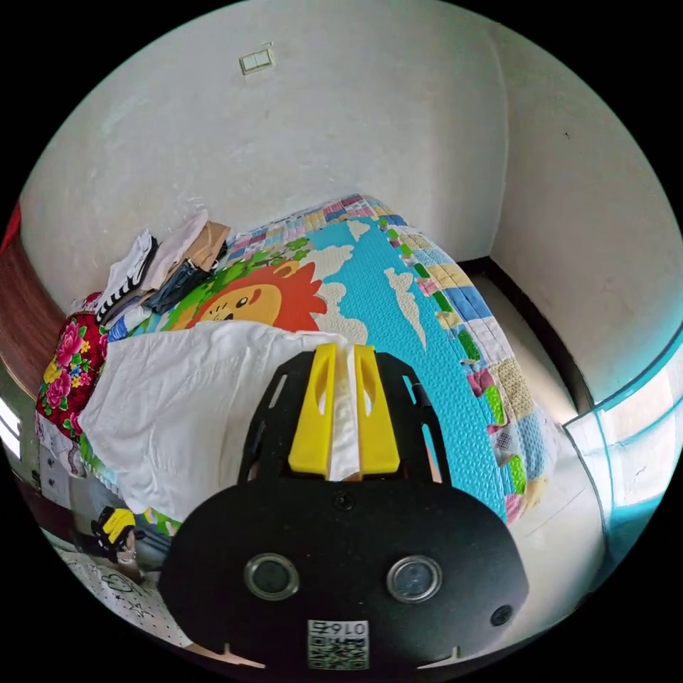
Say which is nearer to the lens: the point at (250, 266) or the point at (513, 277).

point at (250, 266)

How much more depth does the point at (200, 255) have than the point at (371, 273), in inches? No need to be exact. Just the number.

8

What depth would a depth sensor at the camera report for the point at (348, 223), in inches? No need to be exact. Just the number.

28

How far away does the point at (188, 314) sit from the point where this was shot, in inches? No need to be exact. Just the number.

25

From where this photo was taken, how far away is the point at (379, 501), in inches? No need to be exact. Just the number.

2

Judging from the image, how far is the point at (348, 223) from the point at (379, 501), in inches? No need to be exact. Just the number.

33

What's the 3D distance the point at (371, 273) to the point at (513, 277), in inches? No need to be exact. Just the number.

71

